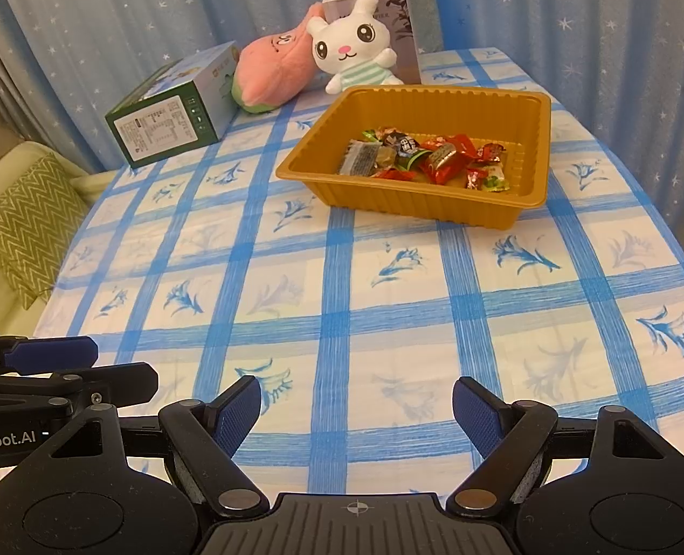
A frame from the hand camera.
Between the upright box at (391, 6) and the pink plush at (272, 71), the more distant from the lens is the pink plush.
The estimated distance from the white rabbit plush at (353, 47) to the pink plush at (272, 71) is 16.8cm.
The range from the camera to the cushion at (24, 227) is 99.3cm.
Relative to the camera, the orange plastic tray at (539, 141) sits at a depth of 35.5cm.
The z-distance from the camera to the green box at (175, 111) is 61.4cm.
